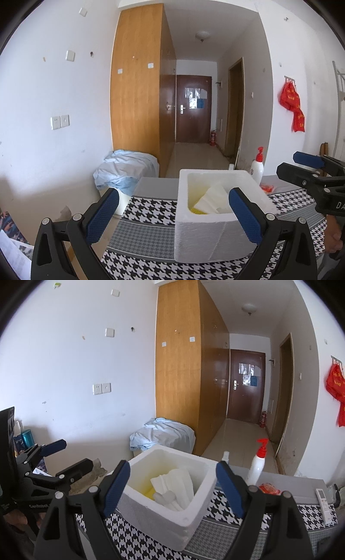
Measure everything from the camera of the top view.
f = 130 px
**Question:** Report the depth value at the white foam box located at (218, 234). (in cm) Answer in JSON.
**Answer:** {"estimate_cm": 17.1}

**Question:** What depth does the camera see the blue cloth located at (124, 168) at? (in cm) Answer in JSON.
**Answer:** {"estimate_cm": 119.2}

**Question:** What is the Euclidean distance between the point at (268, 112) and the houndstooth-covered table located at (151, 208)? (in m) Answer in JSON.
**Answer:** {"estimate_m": 1.579}

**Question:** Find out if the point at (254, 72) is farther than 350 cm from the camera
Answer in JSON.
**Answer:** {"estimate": false}

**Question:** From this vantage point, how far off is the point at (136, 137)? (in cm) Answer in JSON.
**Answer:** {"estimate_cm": 146.9}

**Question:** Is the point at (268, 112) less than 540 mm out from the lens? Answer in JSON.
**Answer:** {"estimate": false}

